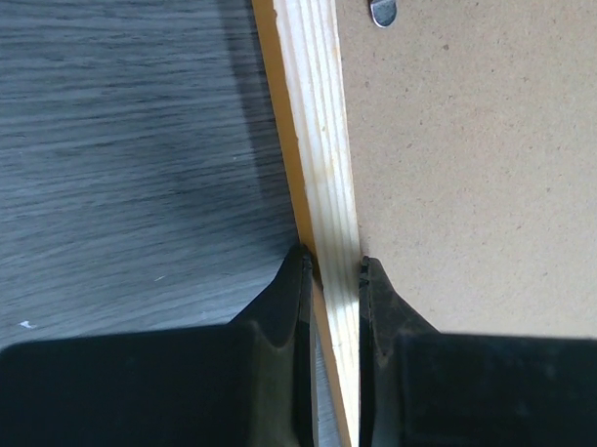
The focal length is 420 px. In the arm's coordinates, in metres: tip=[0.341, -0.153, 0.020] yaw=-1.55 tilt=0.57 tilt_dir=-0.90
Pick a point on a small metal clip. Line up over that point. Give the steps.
Small metal clip: pixel (387, 10)
Where the gripper would land: (332, 253)
Gap right in the picture ≈ 0.016 m
Gap up in the picture ≈ 0.081 m
Picture right, in the arm's axes = (cos(yaw), sin(yaw)) = (cos(-1.55), sin(-1.55)) = (0.021, -1.000)
Picture up, in the arm's axes = (-sin(yaw), cos(yaw)) = (1.000, 0.021)
Move = gap right × picture right + gap up × picture up = 0.016 × (0.021, -1.000) + 0.081 × (1.000, 0.021) = (0.081, -0.014) m
Goal = tip + move = (0.341, -0.153) + (0.081, -0.014) = (0.422, -0.167) m
Length of the move = √(0.081² + (-0.014)²) = 0.082 m
Lined up before moving (within 0.02 m)? 0.082 ≥ 0.02, so no
